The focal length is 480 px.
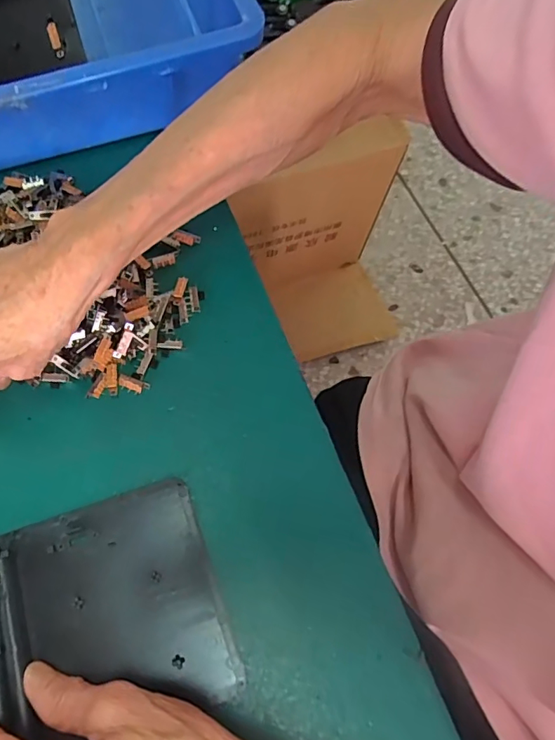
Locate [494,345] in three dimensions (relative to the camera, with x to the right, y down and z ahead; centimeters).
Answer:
(15.6, -1.9, 42.5)

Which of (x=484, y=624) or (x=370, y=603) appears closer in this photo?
(x=370, y=603)

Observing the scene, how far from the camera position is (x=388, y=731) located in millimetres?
246

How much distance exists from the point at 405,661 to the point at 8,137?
0.411 m

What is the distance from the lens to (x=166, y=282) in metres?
0.327

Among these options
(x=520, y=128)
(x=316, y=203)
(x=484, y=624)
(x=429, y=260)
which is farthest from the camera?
(x=429, y=260)

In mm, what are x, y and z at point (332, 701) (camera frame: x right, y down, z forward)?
(22, 160, 246)

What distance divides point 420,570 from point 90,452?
0.801 feet

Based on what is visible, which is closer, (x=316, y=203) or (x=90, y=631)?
(x=90, y=631)

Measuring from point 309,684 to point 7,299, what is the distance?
0.780 ft

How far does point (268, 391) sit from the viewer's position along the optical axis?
0.307 m

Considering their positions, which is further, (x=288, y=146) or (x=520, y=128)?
(x=288, y=146)

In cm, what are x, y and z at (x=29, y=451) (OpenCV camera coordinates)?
(-15.5, 5.1, 27.2)

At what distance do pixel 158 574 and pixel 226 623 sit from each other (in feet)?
0.140

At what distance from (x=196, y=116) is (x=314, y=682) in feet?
0.946

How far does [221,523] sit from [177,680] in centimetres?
8.0

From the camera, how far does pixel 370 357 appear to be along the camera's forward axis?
3.926 feet

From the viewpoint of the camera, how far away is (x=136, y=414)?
288 millimetres

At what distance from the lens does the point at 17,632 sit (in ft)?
0.735

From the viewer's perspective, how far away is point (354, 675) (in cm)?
25.2

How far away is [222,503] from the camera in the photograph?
0.278 meters

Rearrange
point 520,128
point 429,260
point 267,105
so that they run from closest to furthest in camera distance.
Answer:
point 520,128 < point 267,105 < point 429,260

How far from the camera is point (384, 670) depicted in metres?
0.255
